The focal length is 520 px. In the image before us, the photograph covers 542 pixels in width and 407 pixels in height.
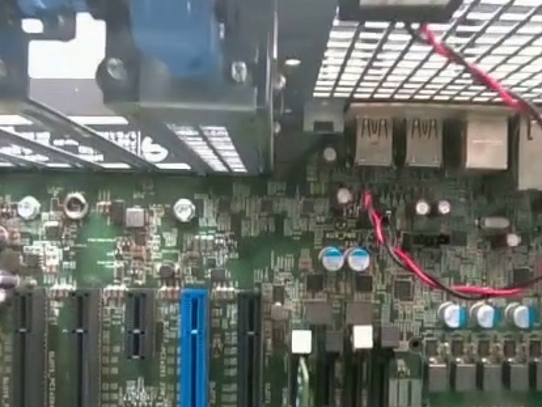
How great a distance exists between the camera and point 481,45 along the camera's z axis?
0.354 feet

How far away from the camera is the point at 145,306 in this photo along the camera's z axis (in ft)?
0.617

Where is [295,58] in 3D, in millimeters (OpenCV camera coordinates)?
(6, -32, 117)

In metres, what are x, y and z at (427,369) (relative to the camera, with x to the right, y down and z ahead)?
(0.058, 0.062, 0.187)

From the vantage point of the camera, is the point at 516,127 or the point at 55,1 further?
the point at 516,127

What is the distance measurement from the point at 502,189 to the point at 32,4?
170 mm

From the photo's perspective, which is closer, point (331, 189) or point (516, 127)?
point (516, 127)

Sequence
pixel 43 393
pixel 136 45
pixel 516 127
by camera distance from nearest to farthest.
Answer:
pixel 136 45, pixel 516 127, pixel 43 393

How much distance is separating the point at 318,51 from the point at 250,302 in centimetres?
10.2

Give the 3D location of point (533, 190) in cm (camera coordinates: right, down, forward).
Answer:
(8.8, -0.4, 16.9)

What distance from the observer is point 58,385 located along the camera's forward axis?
0.192 meters

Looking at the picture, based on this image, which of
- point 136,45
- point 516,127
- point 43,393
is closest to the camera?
point 136,45

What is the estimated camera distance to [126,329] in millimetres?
186

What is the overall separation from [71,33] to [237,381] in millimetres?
141

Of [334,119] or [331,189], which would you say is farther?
[331,189]

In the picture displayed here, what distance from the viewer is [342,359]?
18.7cm

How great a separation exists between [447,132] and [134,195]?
0.117 metres

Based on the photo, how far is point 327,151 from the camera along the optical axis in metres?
0.185

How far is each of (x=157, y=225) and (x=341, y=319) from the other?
0.077 meters

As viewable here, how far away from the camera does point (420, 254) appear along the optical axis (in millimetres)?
194

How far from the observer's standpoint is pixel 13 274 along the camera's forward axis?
0.193 m

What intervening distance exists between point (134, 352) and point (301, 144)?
0.097 metres

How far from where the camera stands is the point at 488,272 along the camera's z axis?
193mm
